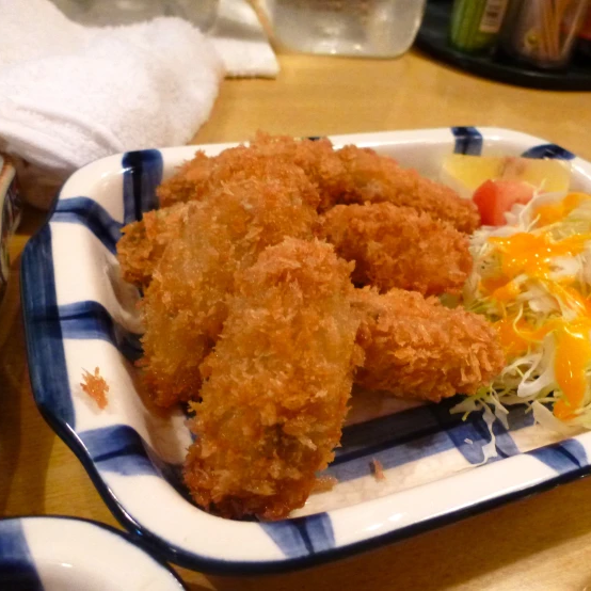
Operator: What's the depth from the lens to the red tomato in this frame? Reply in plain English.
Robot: From the lens, the red tomato is about 28.0cm away.
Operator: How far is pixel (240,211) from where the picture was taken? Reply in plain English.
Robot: The z-distance from the camera to pixel (240,211) is 21.5cm.
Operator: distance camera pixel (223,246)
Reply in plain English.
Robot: The z-distance from the camera to pixel (223,246) is 21.3cm.
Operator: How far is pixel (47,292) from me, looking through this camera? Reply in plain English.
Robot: The image puts pixel (47,292) at a depth of 20.5cm.
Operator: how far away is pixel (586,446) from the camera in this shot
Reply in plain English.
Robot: The camera sees pixel (586,446) at a depth of 19.8cm.
